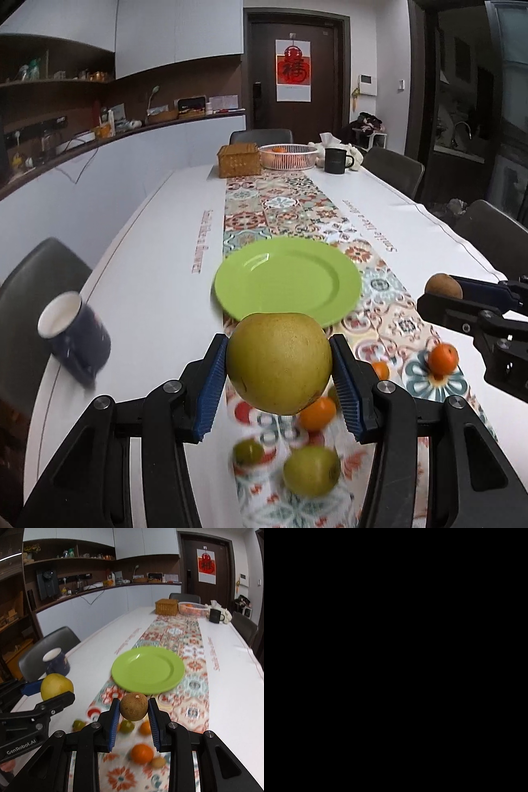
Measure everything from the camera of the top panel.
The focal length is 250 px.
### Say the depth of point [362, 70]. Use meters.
Roughly 1.647 meters from the viewpoint.

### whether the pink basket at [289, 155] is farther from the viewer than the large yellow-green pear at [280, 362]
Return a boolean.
true

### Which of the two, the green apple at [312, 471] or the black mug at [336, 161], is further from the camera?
The black mug, I'd say.

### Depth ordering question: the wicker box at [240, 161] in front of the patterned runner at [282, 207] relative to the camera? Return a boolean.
false

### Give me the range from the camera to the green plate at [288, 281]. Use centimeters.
The depth is 37.9 centimeters.

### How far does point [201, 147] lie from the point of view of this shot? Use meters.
Around 1.742 meters.

